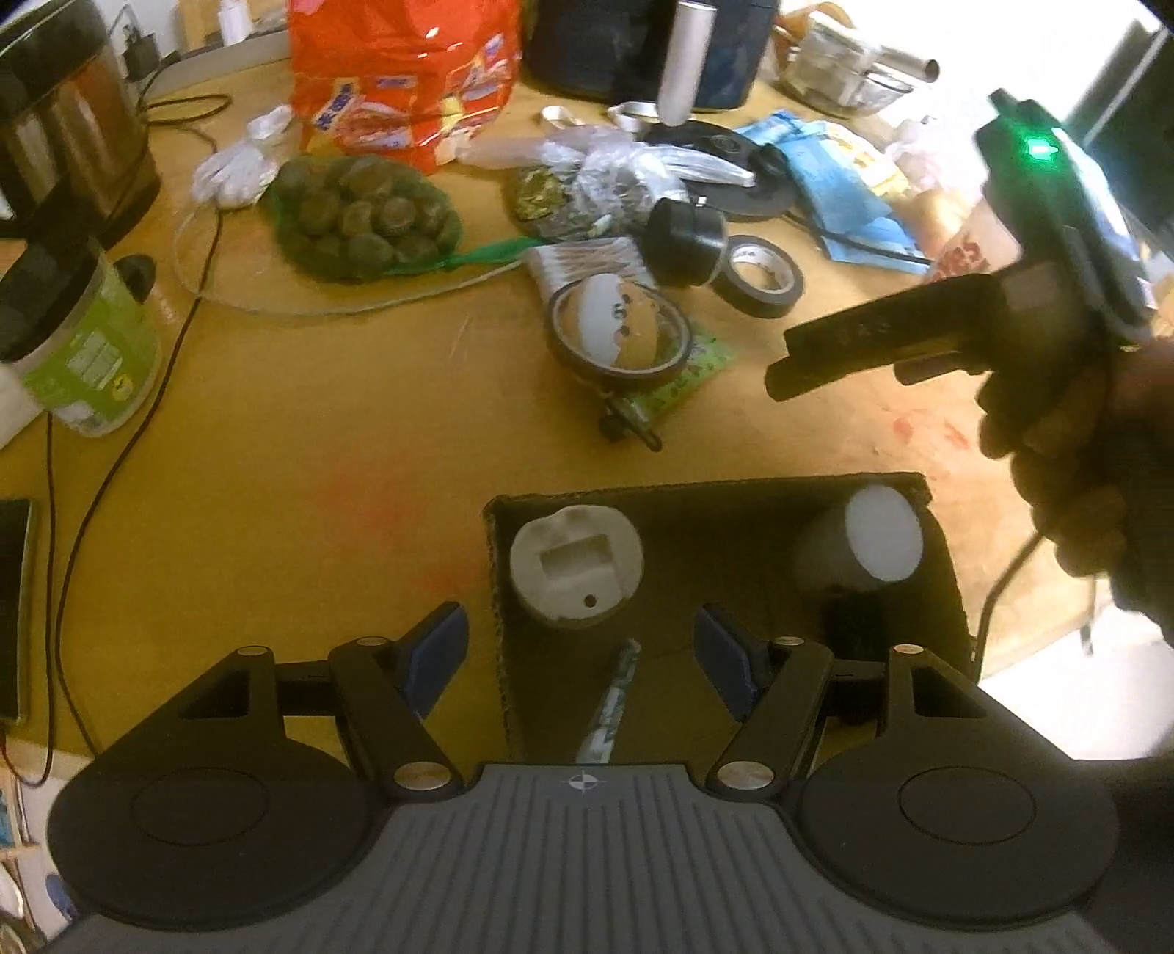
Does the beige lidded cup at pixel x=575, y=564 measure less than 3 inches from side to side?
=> yes
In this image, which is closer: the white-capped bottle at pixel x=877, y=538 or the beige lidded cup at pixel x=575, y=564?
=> the beige lidded cup
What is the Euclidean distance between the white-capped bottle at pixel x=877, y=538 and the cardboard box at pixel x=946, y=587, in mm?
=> approx. 51 millimetres
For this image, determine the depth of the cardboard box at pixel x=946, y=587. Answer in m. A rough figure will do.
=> approx. 0.24 metres
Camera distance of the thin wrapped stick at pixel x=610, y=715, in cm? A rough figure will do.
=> approx. 21 centimetres
